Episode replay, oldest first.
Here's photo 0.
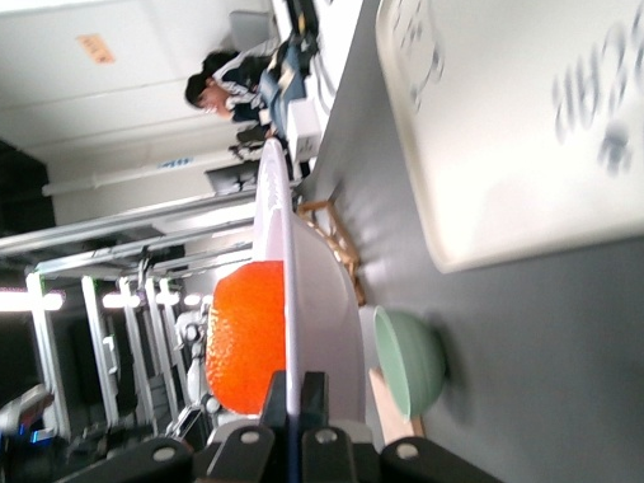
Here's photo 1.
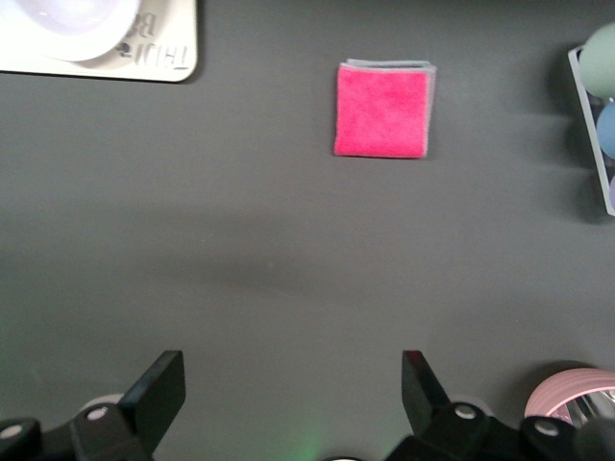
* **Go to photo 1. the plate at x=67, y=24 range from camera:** 20.1 inches
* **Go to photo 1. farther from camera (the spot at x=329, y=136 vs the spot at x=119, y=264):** The spot at x=119, y=264
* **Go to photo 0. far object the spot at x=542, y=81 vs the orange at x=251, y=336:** The spot at x=542, y=81
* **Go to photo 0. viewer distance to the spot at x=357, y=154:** 30.5 inches
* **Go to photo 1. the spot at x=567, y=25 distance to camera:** 17.4 inches
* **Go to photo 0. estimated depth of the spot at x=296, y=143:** 47.8 inches
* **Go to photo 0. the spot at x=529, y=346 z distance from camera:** 13.8 inches
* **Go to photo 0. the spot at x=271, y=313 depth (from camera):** 7.4 inches
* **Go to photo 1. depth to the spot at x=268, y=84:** 19.8 inches
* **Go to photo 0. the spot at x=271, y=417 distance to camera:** 5.2 inches
